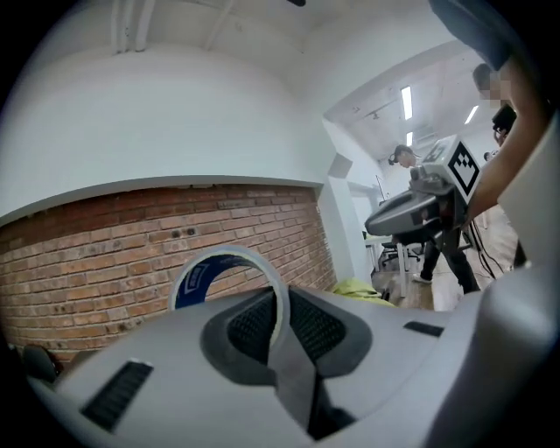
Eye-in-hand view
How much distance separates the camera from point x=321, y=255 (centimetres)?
116.0 cm from the camera.
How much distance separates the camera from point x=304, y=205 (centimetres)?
115.3 cm from the camera.
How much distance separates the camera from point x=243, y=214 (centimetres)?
77.1 cm from the camera.
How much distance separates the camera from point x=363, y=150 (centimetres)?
312.9 cm from the camera.
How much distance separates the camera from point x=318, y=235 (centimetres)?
118.7 cm from the camera.
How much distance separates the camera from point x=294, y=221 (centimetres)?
102.7 cm from the camera.
